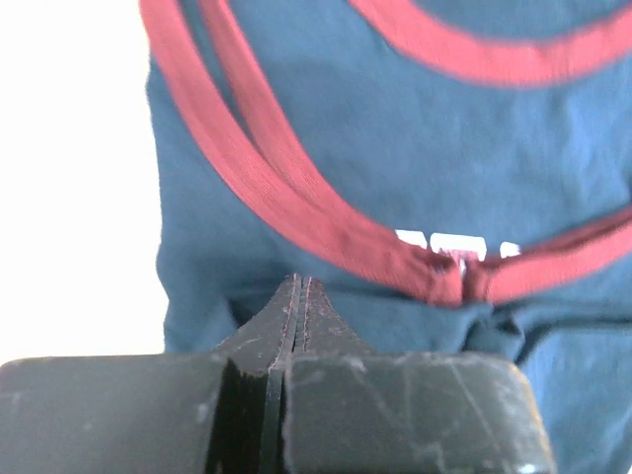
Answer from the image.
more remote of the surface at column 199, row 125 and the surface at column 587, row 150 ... The surface at column 587, row 150.
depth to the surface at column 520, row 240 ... 0.18 meters.
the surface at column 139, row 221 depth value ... 0.15 meters.
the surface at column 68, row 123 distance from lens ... 0.14 meters.
